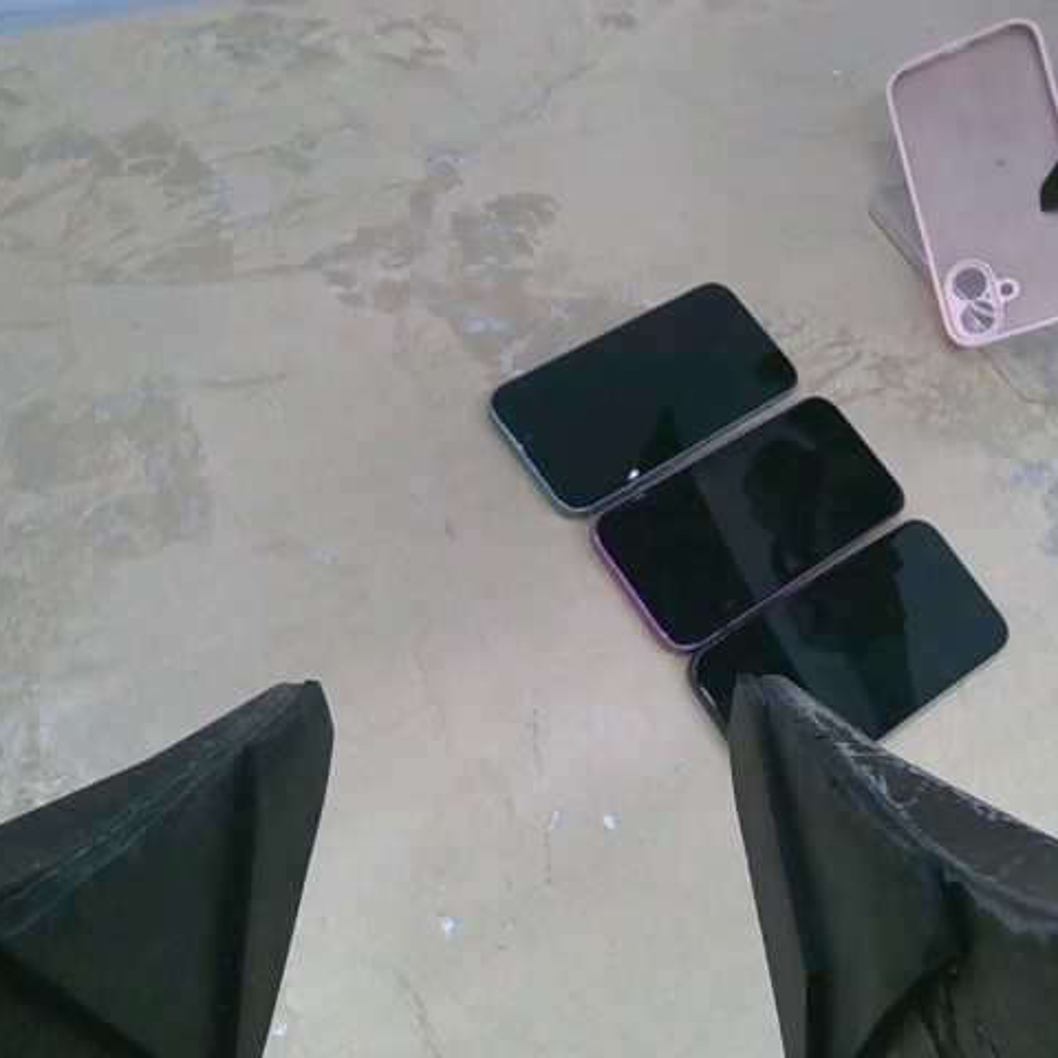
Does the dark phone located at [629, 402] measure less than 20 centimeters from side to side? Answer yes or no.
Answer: yes
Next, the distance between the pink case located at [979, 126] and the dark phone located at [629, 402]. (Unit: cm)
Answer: 23.3 centimeters
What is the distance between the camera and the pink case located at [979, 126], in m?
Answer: 0.472 meters
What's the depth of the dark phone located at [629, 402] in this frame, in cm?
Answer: 43.4 centimeters
